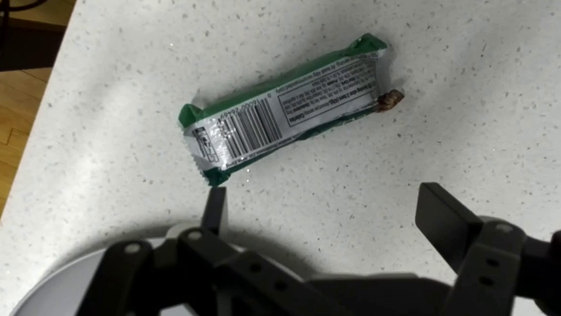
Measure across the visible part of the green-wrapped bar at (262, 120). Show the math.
Actual span ≈ 12.3 cm
Opposite edges: (188, 150), (378, 75)
Span in pixels = √((378 − 188)² + (150 − 75)²) = 204 px
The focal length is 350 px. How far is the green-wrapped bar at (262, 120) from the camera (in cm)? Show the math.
Distance = focal length × actual span / span in pixels = 350 × 12.3 / 204 = 21.1 cm
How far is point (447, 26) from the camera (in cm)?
21.8
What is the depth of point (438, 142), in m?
0.240
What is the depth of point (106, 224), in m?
0.240
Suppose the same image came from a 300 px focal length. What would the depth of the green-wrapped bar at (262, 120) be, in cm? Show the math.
Distance = focal length × actual span / span in pixels = 300 × 12.3 / 204 = 18.1 cm
